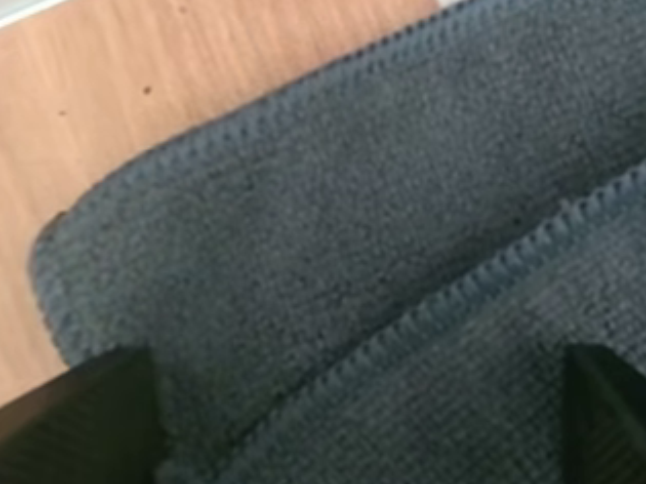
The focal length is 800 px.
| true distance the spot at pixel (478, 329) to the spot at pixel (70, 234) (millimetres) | 64 |
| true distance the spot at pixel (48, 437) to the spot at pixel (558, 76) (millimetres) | 90 |
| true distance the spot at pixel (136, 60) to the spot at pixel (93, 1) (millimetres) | 13 |
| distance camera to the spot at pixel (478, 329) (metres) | 0.122 |
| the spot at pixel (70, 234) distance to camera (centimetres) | 13.0 |
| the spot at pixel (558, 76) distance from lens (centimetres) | 12.5 |
